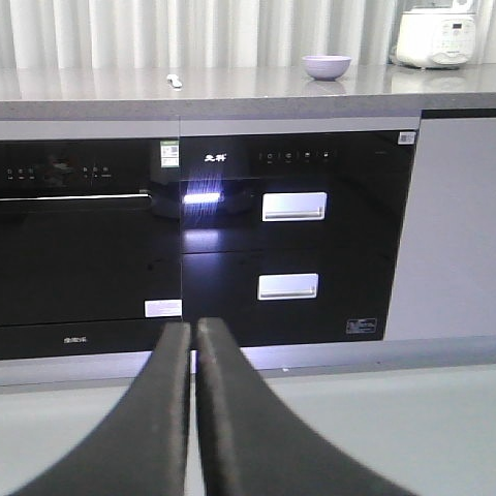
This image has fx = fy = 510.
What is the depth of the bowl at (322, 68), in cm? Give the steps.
Real size ≈ 10.8 cm
Endpoints: (305, 68), (346, 68)
Size in the image = 346 - 305 = 41 px
Distance from the camera = focal length * real size / size in the image = 510 * 10.8 / 41 = 134.3 cm
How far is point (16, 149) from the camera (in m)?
1.176
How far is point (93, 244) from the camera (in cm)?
128.4
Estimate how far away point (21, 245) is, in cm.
126.4
